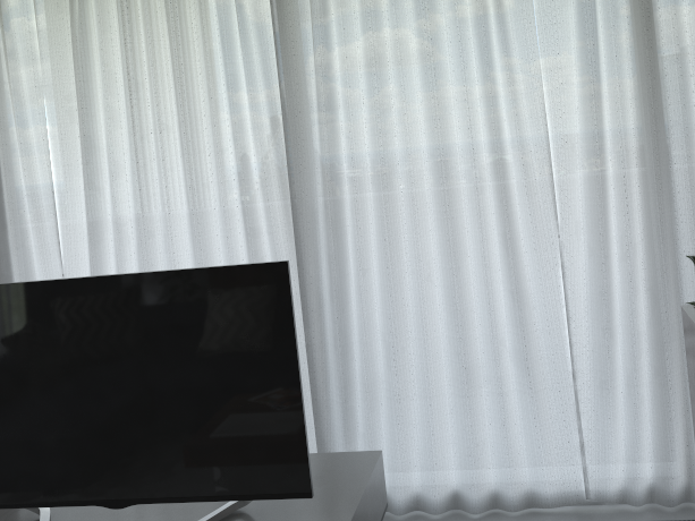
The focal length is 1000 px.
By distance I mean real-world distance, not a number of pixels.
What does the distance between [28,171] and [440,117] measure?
6.18ft

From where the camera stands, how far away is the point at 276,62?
13.9 ft

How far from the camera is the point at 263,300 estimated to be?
2.98 m

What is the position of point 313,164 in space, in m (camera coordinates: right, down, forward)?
(-0.15, -0.41, 4.29)

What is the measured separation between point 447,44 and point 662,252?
1206mm

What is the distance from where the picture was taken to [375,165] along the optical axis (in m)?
4.19

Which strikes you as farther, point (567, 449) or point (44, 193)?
point (44, 193)

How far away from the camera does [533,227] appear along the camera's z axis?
13.5 feet

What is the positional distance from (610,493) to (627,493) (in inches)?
2.7

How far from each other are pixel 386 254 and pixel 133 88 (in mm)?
1327

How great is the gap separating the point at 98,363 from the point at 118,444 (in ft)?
0.84

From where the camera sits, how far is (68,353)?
3.12 metres

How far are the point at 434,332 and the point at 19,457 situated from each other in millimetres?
1783

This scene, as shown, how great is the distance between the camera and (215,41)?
4.30m

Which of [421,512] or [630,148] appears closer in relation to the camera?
[630,148]

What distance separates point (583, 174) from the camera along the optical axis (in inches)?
161

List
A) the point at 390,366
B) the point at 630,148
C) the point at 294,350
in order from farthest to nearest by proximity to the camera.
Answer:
1. the point at 390,366
2. the point at 630,148
3. the point at 294,350

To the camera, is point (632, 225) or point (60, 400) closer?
point (60, 400)

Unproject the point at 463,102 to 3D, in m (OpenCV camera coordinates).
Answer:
(0.48, -0.65, 4.10)

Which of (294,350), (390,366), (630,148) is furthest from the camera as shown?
(390,366)

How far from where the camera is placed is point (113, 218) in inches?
176

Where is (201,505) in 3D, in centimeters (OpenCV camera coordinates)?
(-47, 78, 332)

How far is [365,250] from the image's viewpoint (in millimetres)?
4276
